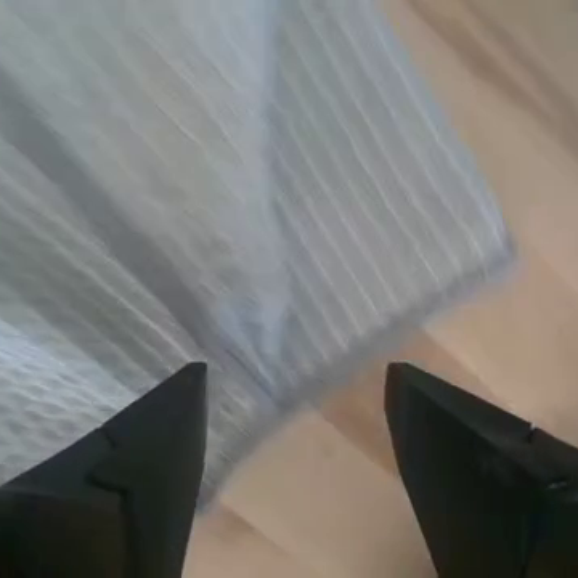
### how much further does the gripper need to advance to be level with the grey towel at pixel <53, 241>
Approx. 5.5 cm

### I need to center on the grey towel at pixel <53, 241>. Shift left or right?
Left

